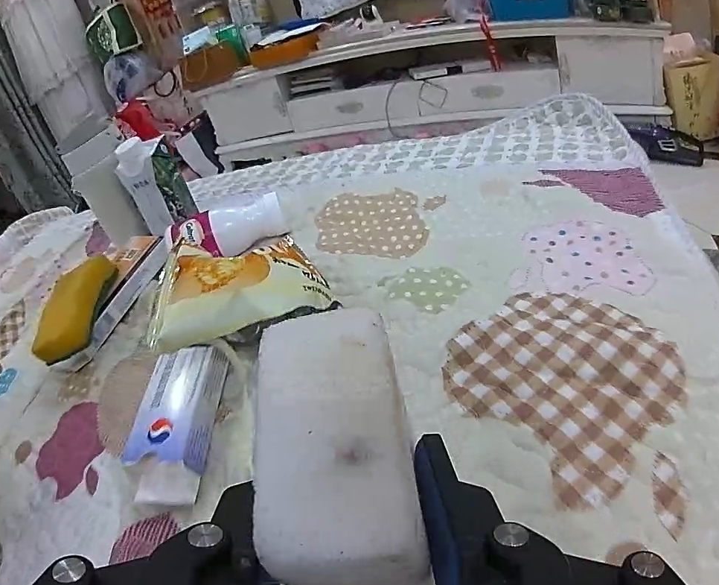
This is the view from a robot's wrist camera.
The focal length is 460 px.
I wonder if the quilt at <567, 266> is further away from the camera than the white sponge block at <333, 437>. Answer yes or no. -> yes
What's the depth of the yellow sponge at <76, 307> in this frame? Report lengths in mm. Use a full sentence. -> From the lens, the yellow sponge at <76, 307> is about 326 mm away.
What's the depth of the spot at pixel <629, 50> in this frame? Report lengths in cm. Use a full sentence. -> The spot at pixel <629, 50> appears at a camera distance of 124 cm.
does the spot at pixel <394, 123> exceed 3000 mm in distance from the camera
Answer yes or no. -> no
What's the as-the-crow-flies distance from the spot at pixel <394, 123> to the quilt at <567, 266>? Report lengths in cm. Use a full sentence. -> The direct distance between the spot at pixel <394, 123> and the quilt at <567, 266> works out to 158 cm.
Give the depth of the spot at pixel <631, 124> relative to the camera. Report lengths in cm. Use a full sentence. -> Seen from the camera, the spot at pixel <631, 124> lies at a depth of 140 cm.
